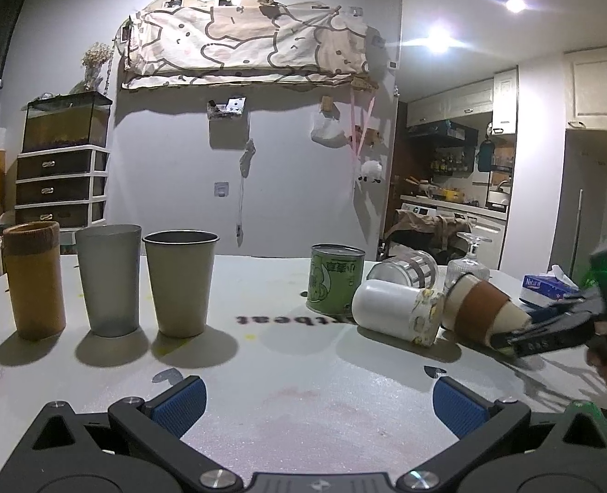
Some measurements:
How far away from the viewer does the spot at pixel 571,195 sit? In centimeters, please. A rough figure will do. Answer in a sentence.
The spot at pixel 571,195 appears at a camera distance of 149 centimeters.
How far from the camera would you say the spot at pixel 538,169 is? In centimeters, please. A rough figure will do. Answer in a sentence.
The spot at pixel 538,169 has a depth from the camera of 165 centimeters.
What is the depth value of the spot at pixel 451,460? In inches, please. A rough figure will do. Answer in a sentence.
Looking through the camera, the spot at pixel 451,460 is about 2 inches away.
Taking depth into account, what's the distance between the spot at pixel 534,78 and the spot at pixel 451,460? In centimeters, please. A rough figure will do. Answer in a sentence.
The distance separating the spot at pixel 534,78 and the spot at pixel 451,460 is roughly 236 centimeters.
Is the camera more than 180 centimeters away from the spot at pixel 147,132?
no
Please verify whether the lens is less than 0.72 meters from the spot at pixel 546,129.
no
